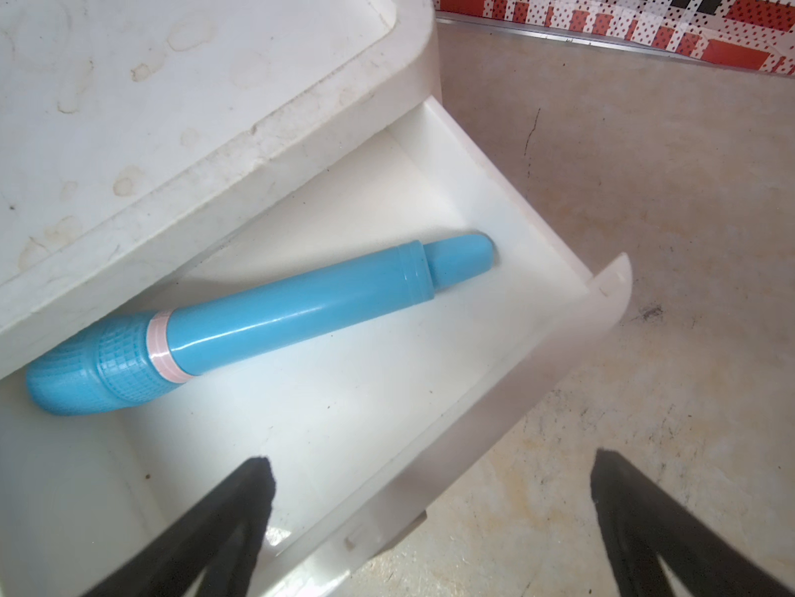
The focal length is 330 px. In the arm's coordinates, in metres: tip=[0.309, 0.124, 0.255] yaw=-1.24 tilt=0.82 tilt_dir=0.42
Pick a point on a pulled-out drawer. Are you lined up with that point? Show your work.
Pulled-out drawer: at (464, 439)
Spot straight below the gripper: (438, 471)
Offset right in the image ≈ 0.010 m
Offset up in the image ≈ 0.009 m
Image right, in the arm's axes = (cos(yaw), sin(yaw)) = (cos(-1.24), sin(-1.24)) = (0.325, -0.946)
Image up, in the arm's axes = (-sin(yaw), cos(yaw)) = (0.946, 0.325)
Move = offset right × image right + offset up × image up = 0.010 × (0.325, -0.946) + 0.009 × (0.946, 0.325) = (0.012, -0.007) m
Goal = tip + move = (0.309, 0.124) + (0.012, -0.007) = (0.321, 0.117) m
Distance to move = √(0.012² + (-0.007)²) = 0.014 m
Lined up (within 0.02 m)? 0.014 < 0.02, so yes
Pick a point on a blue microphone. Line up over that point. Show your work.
Blue microphone: at (257, 315)
Spot straight below the gripper: (438, 471)
Offset right in the image ≈ -0.093 m
Offset up in the image ≈ 0.063 m
Image right, in the arm's axes = (cos(yaw), sin(yaw)) = (cos(-1.24), sin(-1.24)) = (0.325, -0.946)
Image up, in the arm's axes = (-sin(yaw), cos(yaw)) = (0.946, 0.325)
Move = offset right × image right + offset up × image up = -0.093 × (0.325, -0.946) + 0.063 × (0.946, 0.325) = (0.029, 0.108) m
Goal = tip + move = (0.309, 0.124) + (0.029, 0.108) = (0.338, 0.232) m
Distance to move = √(0.029² + 0.108²) = 0.112 m
Already lined up (within 0.02 m)? 0.112 ≥ 0.02, so no
